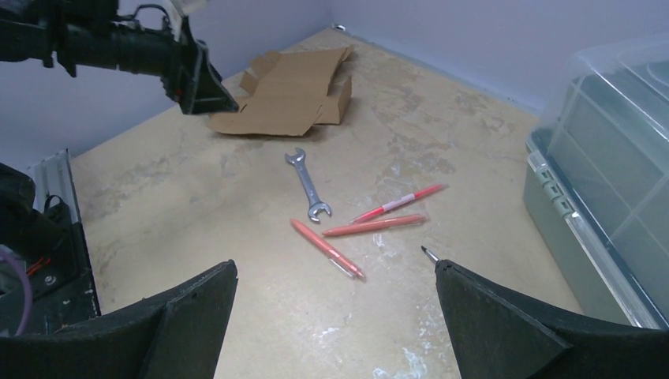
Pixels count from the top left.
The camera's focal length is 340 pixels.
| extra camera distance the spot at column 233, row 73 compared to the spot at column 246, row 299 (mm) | 428 |
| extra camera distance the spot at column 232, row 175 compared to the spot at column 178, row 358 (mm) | 513 |
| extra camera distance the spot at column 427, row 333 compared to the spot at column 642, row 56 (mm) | 97 |
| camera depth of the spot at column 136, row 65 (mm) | 422 |
